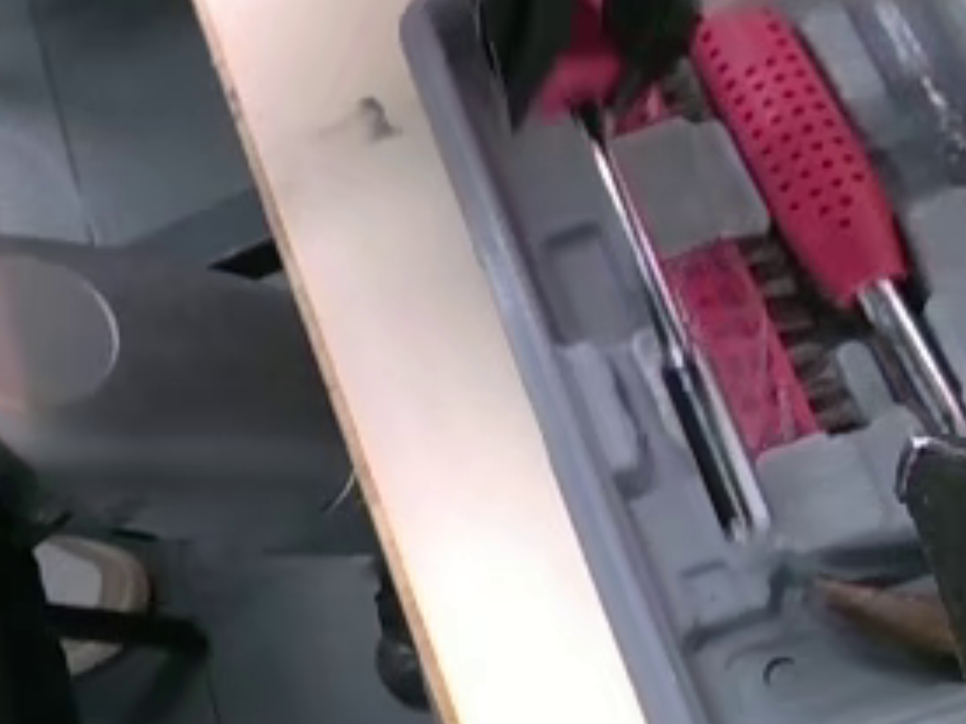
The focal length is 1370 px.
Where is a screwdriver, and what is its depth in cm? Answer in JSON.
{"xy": [813, 169], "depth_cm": 28.1}
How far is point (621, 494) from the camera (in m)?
0.277
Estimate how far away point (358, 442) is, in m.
0.312
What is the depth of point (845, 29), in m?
0.299
